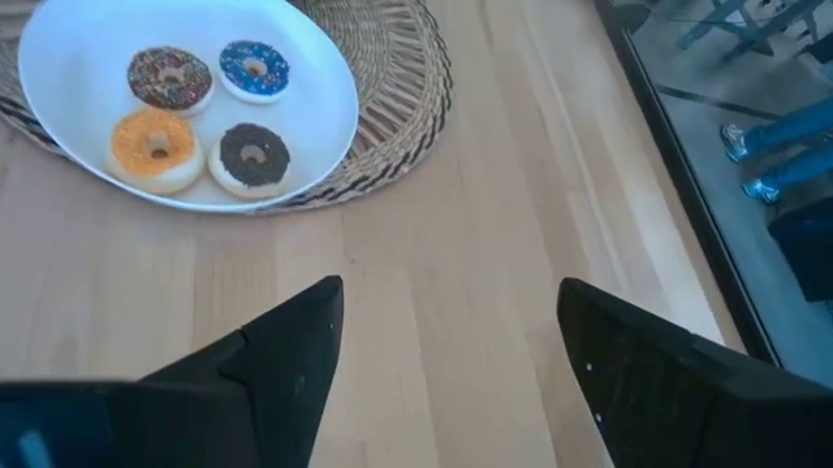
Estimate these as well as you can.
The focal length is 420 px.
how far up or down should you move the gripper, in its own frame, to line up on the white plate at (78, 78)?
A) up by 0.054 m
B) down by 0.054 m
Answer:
A) up by 0.054 m
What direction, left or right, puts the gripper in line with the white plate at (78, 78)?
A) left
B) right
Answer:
A) left
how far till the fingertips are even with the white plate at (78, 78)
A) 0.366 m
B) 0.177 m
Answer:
B) 0.177 m
